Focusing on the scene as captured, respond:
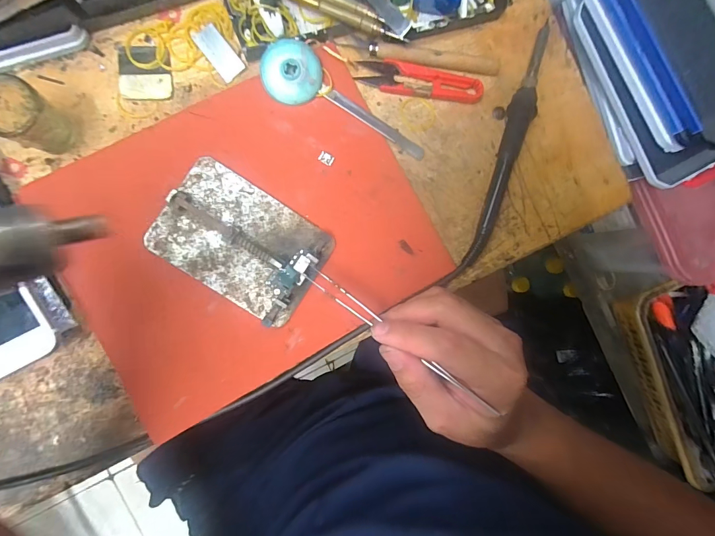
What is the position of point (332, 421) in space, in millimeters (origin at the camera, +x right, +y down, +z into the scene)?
(-26, 157, 377)

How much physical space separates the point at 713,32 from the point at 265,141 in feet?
1.198

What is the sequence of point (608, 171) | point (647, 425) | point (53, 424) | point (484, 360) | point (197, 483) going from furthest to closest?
point (647, 425)
point (197, 483)
point (608, 171)
point (53, 424)
point (484, 360)

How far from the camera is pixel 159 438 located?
26.0 centimetres

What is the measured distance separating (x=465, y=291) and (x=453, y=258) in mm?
160

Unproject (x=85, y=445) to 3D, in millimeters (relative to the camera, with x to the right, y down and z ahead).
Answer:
(-194, 127, 263)

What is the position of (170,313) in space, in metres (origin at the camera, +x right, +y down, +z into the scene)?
(-0.134, 0.032, 0.264)

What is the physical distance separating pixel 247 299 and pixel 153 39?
0.202m

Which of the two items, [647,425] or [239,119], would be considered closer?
[239,119]

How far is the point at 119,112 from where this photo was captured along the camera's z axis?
10.58 inches

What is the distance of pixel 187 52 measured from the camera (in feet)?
0.899

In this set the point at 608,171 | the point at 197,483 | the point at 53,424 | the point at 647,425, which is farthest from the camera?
the point at 647,425

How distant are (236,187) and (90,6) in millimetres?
149

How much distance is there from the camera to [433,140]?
11.83 inches

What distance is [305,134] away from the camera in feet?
0.925

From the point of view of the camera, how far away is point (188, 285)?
0.875 feet

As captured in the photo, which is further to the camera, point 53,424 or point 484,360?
point 53,424

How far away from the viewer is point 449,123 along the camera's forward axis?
0.302m

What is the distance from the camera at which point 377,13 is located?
0.270 m

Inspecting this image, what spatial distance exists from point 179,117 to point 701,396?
0.629m

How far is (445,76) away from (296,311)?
21.8 centimetres

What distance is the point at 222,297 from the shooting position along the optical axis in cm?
27.0

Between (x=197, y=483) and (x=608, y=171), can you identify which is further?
(x=197, y=483)
